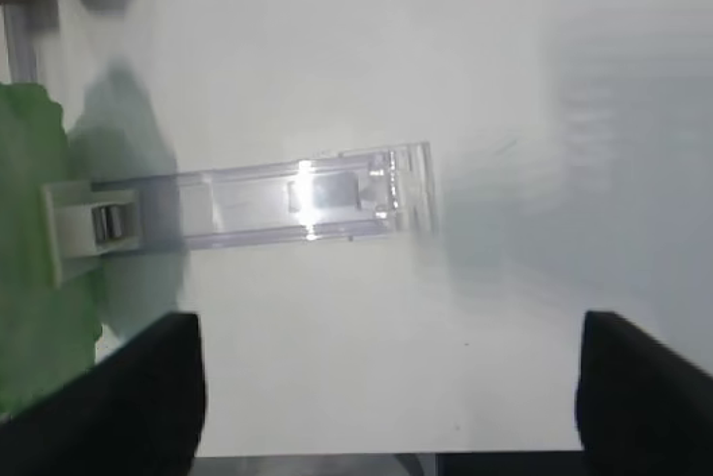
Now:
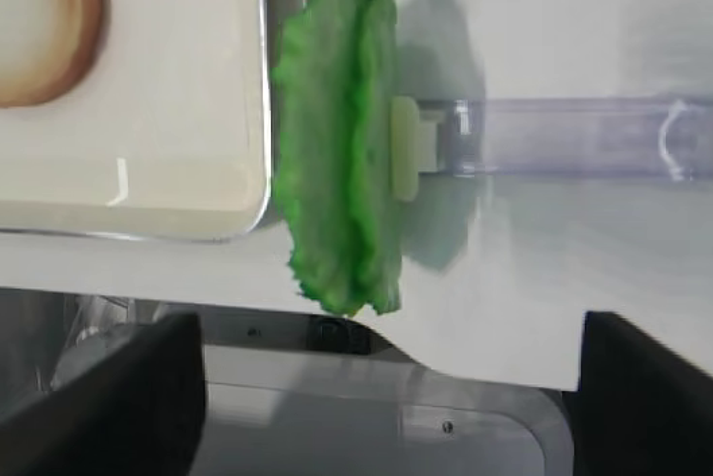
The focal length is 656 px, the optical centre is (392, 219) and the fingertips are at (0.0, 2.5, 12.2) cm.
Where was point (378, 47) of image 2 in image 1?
out of view
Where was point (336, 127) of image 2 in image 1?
out of view
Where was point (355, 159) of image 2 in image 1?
out of view
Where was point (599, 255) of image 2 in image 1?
[308, 317]
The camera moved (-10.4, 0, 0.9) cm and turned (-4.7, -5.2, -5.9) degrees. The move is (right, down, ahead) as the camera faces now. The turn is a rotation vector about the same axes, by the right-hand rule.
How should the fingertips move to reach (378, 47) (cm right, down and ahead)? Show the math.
Match in image 1: out of view, so can't triangulate
Depth: about 21.2 cm
Right of the camera = (x - centre x) * depth / focal length = (378 - 392) * 21.2 / 656 = -0.5 cm
Down from the camera = (y - centre y) * depth / focal length = (47 - 219) * 21.2 / 656 = -5.6 cm
From the fingertips = (right, down, depth) - fingertips = (-0.5, -5.6, 21.2) - (0.0, 2.5, 12.2) = (-0.5, -8.1, 9.0) cm
Is that point where the fingertips would close? no
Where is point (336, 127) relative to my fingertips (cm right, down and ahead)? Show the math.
Match in image 1: out of view, so can't triangulate
Depth: about 19.1 cm
Right of the camera = (x - centre x) * depth / focal length = (336 - 392) * 19.1 / 656 = -1.6 cm
Down from the camera = (y - centre y) * depth / focal length = (127 - 219) * 19.1 / 656 = -2.7 cm
From the fingertips = (right, down, depth) - fingertips = (-1.6, -2.7, 19.1) - (0.0, 2.5, 12.2) = (-1.6, -5.2, 6.9) cm
Is that point where the fingertips would close? no
